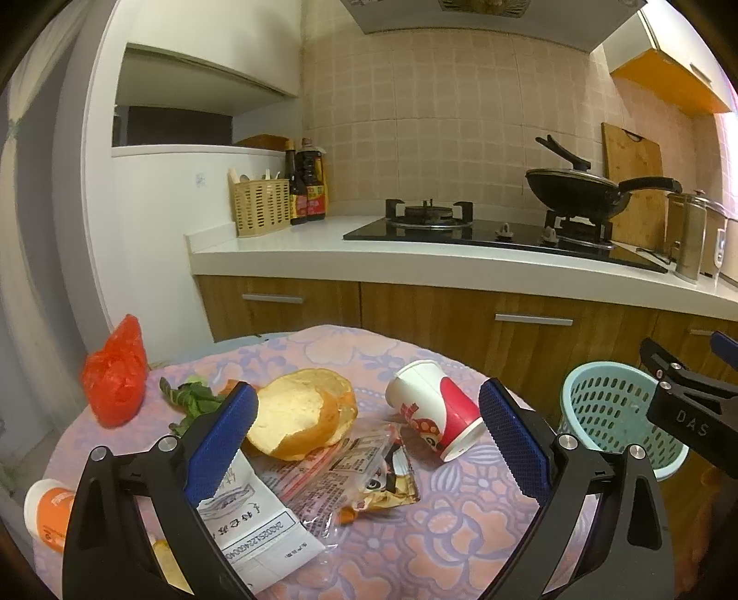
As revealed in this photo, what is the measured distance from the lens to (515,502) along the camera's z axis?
0.161m

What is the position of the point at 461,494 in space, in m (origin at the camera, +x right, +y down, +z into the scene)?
(0.072, 0.147, 0.178)

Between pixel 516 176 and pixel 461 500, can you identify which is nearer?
pixel 461 500

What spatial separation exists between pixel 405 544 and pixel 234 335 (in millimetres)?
588

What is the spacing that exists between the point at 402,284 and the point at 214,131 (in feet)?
3.440

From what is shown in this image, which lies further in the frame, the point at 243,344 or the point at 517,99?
the point at 517,99

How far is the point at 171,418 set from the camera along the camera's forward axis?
0.794ft

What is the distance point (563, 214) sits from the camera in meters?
0.576

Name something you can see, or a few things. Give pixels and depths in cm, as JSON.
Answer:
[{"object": "pomelo peel", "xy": [300, 416], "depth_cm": 19.7}]

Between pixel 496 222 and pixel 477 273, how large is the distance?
20.02 inches

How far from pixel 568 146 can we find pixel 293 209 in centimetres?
96.9

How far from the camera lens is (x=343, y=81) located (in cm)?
80.7

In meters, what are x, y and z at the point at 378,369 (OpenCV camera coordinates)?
(0.011, 0.076, 0.333)

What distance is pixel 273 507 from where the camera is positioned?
0.101m

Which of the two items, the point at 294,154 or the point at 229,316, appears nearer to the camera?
the point at 229,316

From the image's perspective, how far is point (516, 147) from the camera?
0.758 m

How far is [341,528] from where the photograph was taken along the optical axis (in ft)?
0.515

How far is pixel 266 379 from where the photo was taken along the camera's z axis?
317mm
